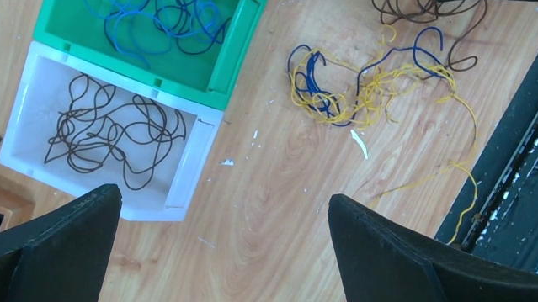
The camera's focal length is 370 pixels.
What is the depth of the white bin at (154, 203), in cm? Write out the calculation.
Physical span: about 18.3 cm
Edges: (15, 105), (199, 174)
Span in the image = sqrt((199 - 15)^2 + (174 - 105)^2) = 197 px
Distance = focal length * physical span / span in the image = 370 * 18.3 / 197 = 34.4 cm
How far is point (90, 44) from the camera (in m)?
0.378
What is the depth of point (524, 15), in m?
0.338
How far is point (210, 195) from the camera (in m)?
0.399
